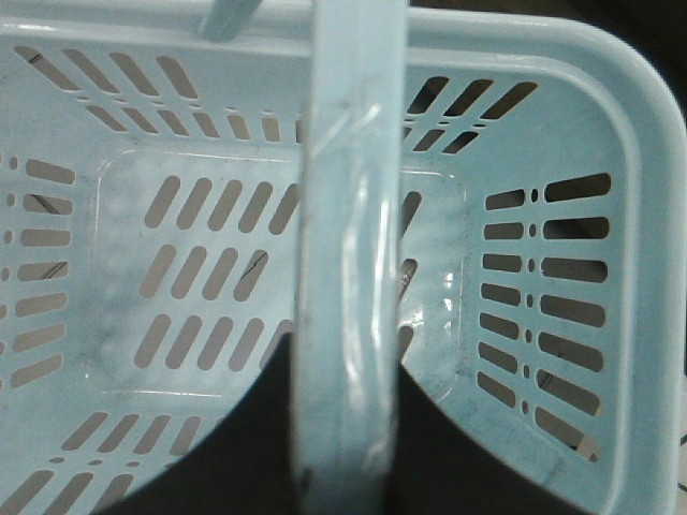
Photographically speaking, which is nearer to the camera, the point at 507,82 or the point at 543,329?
the point at 507,82

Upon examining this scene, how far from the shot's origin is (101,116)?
263 mm

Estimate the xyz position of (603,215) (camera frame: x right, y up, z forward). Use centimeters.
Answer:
(9.5, 0.8, 18.7)

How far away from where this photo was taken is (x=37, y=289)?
265mm

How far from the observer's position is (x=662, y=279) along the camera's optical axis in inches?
6.47

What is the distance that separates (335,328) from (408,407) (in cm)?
1.9

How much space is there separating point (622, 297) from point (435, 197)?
146mm

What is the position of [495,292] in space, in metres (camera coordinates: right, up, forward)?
(0.086, -0.029, 0.281)

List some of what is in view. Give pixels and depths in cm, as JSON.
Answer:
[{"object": "held handle", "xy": [350, 269], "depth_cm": 7.6}]

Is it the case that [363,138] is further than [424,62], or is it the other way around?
[424,62]

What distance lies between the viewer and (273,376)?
9.0cm

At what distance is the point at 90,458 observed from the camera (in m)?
0.248

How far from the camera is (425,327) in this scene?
1.032 ft

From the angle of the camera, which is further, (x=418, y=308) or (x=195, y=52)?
(x=418, y=308)

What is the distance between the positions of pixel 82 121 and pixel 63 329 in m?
0.112

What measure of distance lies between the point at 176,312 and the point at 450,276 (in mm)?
161

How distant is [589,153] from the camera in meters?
0.191

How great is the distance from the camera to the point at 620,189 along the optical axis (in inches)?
7.05
